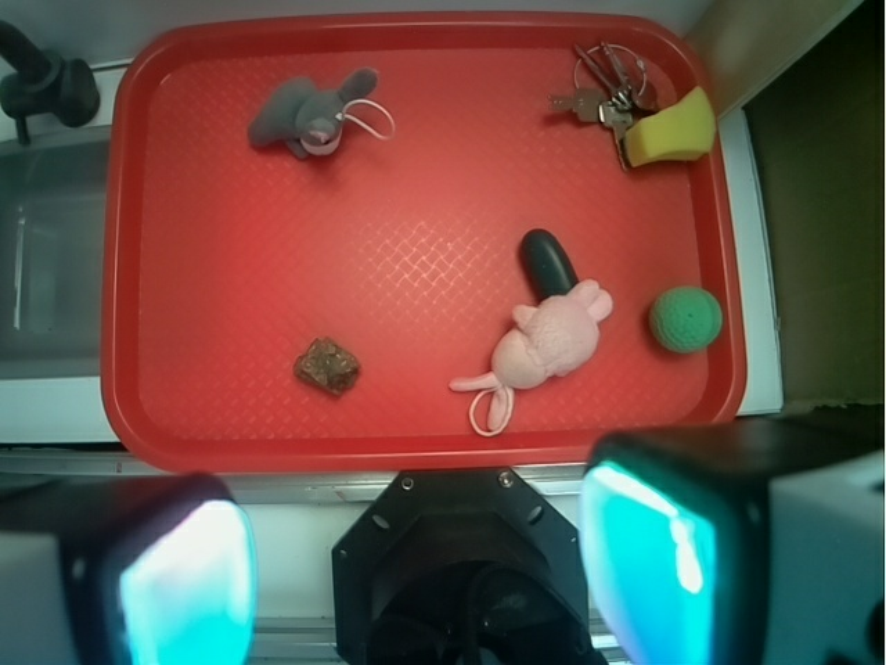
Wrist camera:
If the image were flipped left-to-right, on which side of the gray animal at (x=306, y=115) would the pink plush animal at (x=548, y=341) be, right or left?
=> left
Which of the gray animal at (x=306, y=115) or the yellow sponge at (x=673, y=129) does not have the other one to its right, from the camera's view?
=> the yellow sponge
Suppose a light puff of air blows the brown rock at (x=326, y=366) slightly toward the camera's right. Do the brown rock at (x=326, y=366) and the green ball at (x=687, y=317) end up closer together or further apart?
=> closer together
